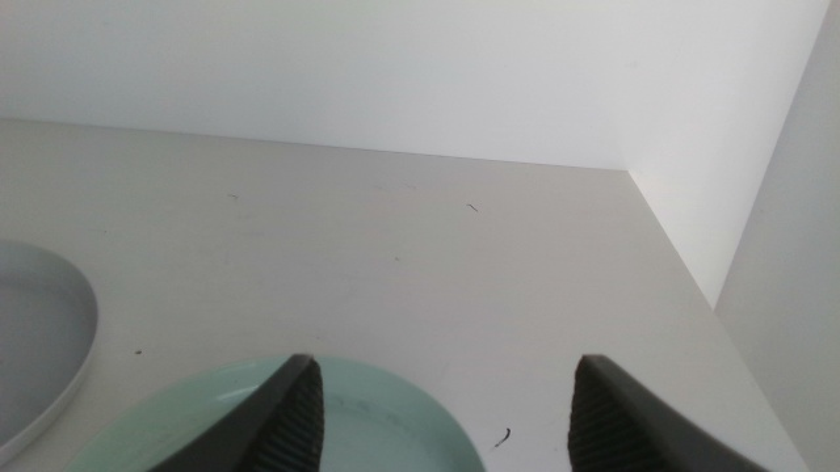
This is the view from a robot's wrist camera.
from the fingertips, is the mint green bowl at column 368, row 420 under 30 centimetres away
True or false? true
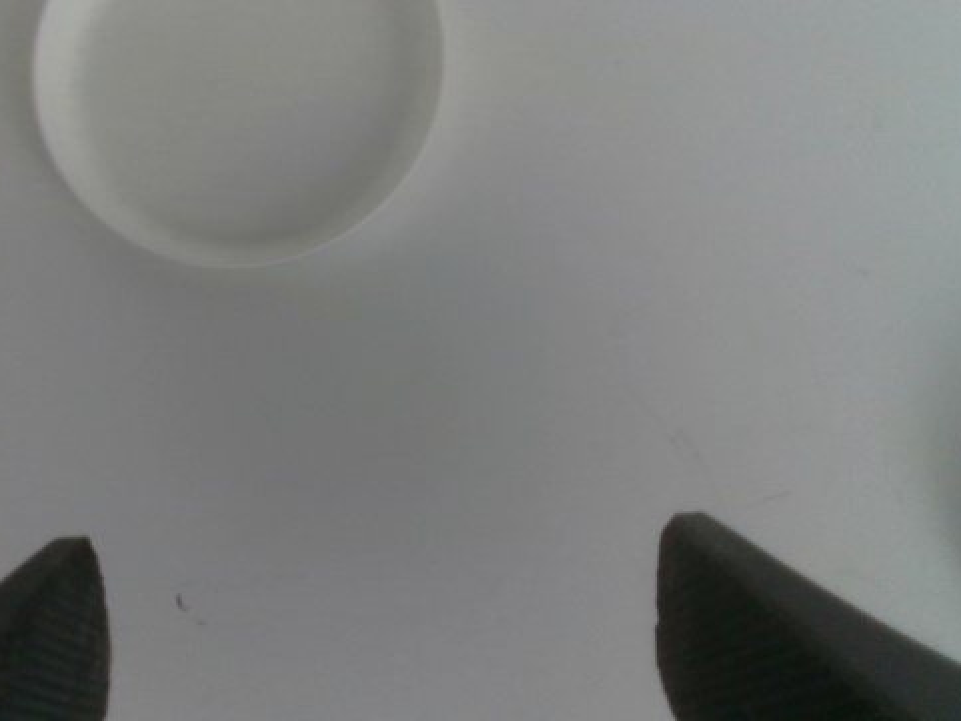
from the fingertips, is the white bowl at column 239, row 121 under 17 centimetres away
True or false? false
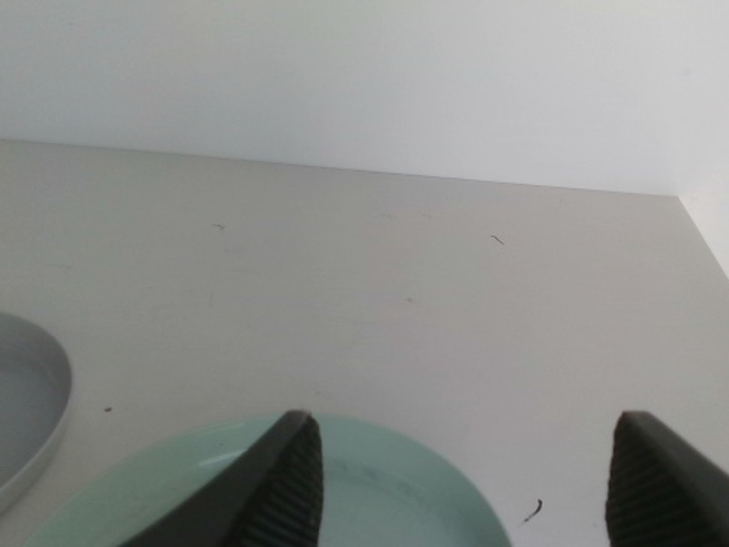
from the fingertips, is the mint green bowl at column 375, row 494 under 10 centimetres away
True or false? false
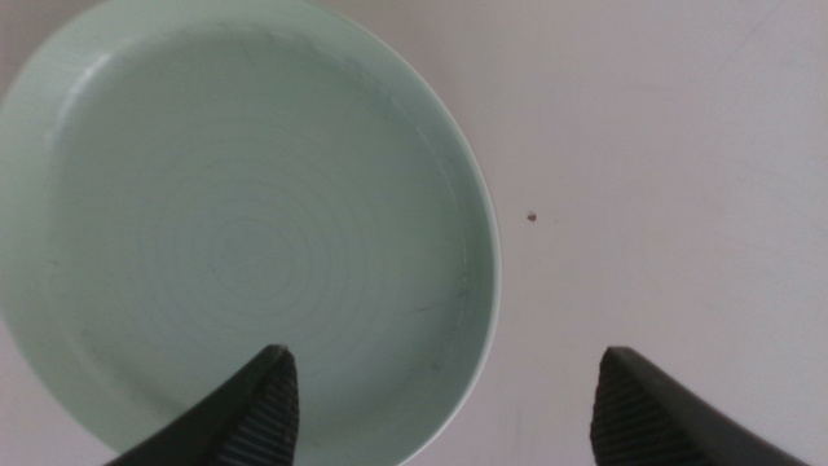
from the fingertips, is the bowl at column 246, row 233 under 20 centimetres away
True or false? true
